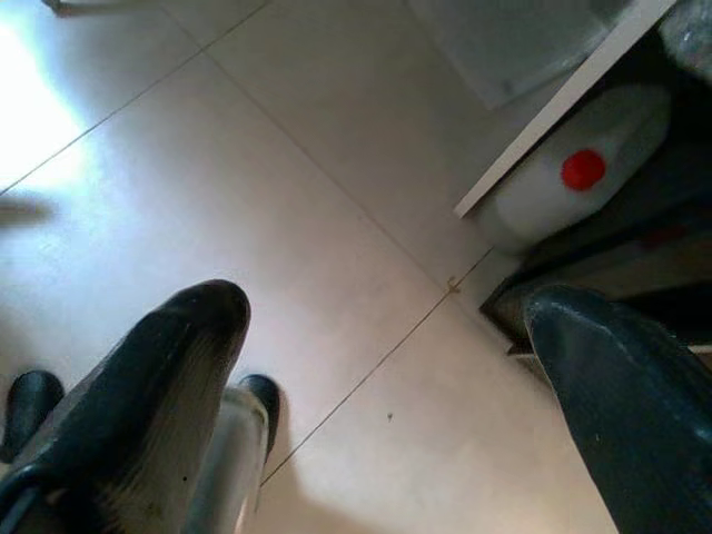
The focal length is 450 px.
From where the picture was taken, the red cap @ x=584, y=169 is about 0.507 meters away.
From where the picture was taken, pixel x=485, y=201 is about 0.682 meters away.
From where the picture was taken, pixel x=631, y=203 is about 0.497 meters away.
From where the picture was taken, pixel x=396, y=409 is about 0.689 meters away.
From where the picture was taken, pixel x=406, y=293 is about 0.714 meters away.
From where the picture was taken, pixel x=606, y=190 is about 0.520 meters away.
